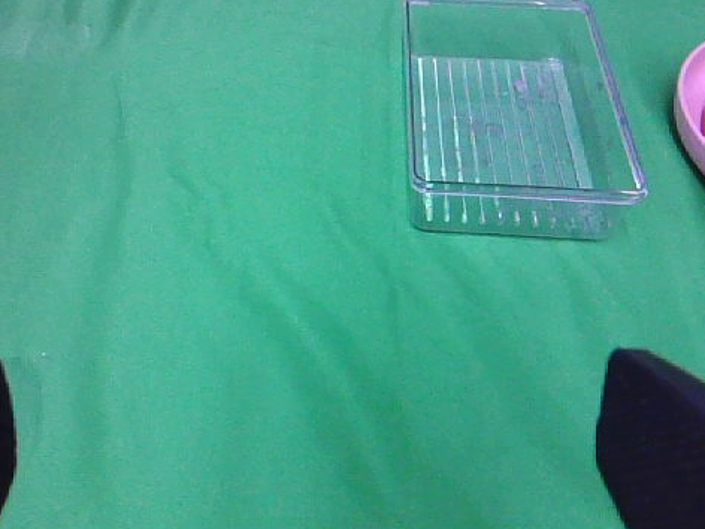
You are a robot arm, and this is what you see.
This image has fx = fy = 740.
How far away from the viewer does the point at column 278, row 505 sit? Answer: 0.360m.
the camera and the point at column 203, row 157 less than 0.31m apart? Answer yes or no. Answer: No.
